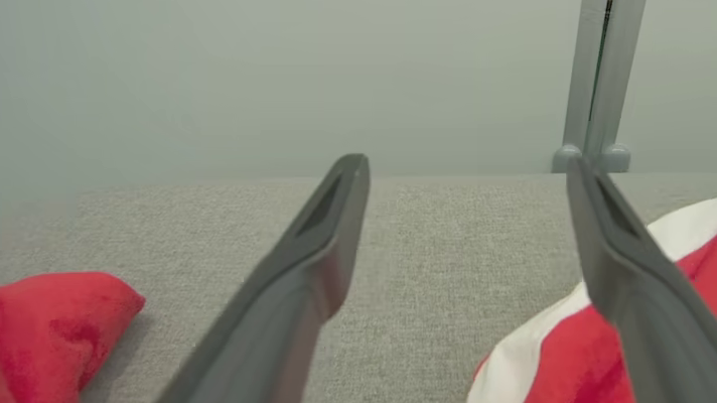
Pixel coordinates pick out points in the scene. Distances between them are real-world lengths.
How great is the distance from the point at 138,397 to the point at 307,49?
0.462m

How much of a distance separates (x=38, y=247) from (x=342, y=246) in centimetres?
31.4

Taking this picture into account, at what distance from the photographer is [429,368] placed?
0.219m

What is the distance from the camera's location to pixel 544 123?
24.17 inches

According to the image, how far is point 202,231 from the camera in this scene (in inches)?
12.93

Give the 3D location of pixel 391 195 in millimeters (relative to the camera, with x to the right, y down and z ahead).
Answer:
(23, -4, 341)

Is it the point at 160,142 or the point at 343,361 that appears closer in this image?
the point at 343,361

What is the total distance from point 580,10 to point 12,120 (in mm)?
751

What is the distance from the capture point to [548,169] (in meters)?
0.651

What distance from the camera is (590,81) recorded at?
0.574 metres

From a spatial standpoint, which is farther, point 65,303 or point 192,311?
point 192,311

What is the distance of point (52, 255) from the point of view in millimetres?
327

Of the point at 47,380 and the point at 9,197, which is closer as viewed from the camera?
the point at 47,380

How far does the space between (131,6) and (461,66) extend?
399 mm

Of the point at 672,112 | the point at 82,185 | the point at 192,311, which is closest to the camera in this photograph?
the point at 192,311

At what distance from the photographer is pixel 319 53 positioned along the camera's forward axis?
1.988 ft

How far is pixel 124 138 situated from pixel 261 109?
0.645 ft

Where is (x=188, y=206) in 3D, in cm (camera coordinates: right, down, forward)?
(-11.2, 0.2, 35.9)

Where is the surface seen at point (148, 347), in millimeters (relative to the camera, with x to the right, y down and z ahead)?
(-94, 66, 253)

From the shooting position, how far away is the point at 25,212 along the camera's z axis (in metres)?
0.387

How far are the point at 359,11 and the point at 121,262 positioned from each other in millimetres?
387

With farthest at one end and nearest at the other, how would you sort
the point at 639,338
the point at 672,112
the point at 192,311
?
the point at 672,112 → the point at 192,311 → the point at 639,338

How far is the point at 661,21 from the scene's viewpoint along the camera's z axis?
51.6 cm
